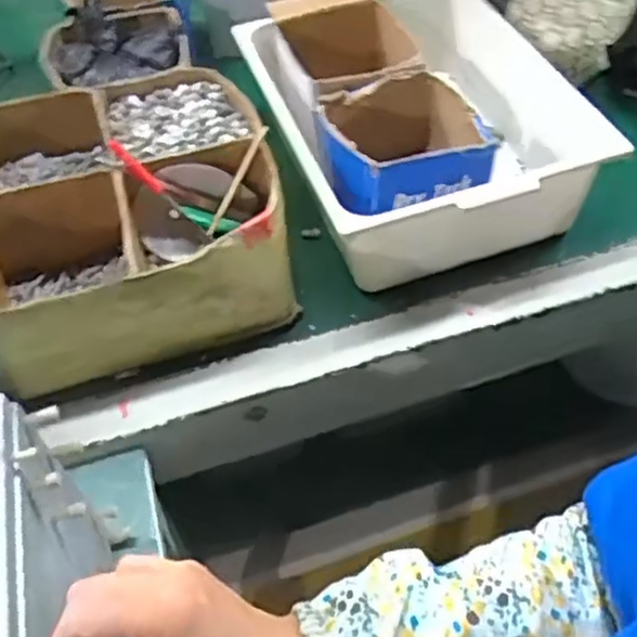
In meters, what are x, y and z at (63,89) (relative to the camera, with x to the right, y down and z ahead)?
(-0.262, -0.238, 0.773)

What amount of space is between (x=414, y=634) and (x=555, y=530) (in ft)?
0.296

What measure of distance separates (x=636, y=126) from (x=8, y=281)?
68.5 centimetres

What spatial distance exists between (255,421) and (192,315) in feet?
0.365

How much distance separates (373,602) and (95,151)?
581 millimetres

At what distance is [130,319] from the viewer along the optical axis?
63.3 centimetres

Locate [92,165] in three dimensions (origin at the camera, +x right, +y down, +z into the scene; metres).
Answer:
(-0.235, -0.162, 0.788)

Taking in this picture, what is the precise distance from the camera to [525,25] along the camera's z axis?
878 mm

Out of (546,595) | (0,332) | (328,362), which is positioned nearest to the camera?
(546,595)

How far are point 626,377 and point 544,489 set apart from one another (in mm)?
310

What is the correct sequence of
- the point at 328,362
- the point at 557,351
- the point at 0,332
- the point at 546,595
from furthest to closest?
the point at 557,351 → the point at 328,362 → the point at 0,332 → the point at 546,595

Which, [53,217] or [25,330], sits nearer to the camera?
[25,330]

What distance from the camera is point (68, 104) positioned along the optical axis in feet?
2.531

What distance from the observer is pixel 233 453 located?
2.310 ft

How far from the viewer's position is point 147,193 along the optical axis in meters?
0.679

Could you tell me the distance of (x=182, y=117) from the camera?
743mm

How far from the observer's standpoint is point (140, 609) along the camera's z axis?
1.102 ft

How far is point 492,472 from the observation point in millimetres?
1274

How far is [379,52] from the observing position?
832 mm

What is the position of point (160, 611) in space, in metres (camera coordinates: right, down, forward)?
(-0.066, 0.124, 0.336)

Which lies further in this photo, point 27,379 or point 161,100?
point 161,100

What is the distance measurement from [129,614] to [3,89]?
2.929 feet

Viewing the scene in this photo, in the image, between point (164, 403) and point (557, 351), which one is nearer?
point (164, 403)
